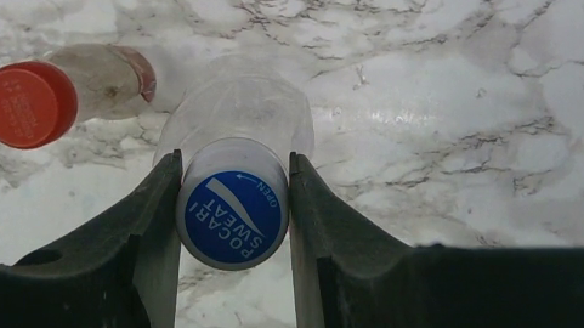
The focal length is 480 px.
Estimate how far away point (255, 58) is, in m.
0.352
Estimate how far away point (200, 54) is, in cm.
35.5
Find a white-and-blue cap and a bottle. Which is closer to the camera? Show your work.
White-and-blue cap: at (233, 197), depth ≈ 12.4 cm
Bottle: at (30, 100), depth ≈ 21.2 cm
Compare the depths: 12.4 < 21.2
Answer: white-and-blue cap
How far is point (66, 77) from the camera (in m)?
0.228
